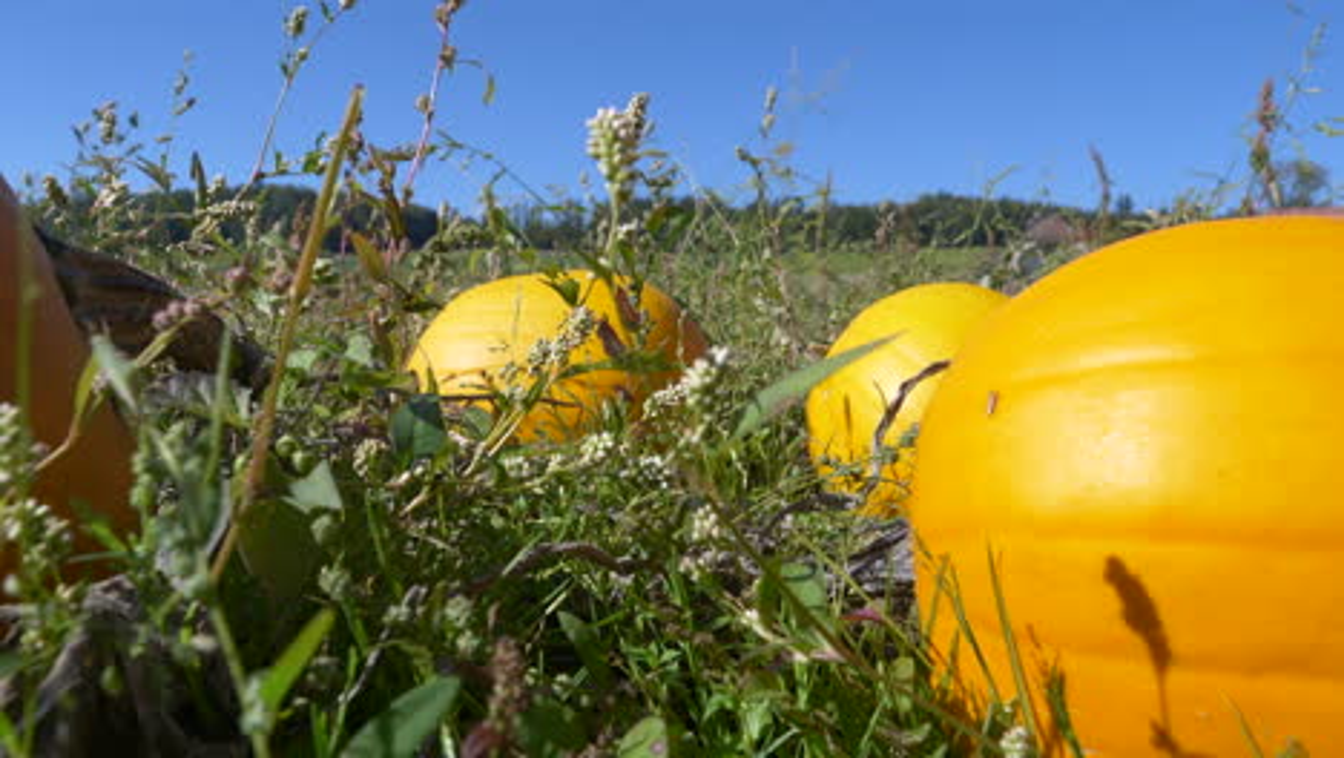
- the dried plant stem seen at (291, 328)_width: 0.4 cm
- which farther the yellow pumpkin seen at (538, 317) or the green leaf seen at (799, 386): The yellow pumpkin
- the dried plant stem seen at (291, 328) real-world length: 19.1 cm
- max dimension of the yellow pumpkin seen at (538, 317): 24.6 cm
